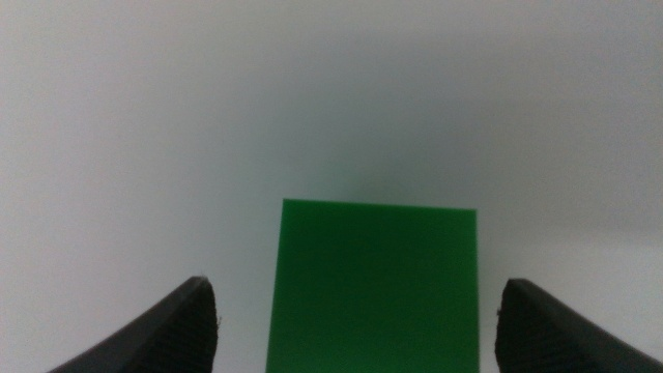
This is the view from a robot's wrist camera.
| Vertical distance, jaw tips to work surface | 1.6 inches |
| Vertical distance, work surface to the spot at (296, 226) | 1.6 inches |
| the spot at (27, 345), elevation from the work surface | 0.0 inches |
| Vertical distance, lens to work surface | 6.5 inches |
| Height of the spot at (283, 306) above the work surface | 1.6 inches |
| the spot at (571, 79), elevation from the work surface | 0.0 inches |
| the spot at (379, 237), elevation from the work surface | 1.6 inches |
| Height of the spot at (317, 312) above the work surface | 1.6 inches |
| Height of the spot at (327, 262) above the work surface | 1.6 inches |
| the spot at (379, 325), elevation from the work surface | 1.6 inches |
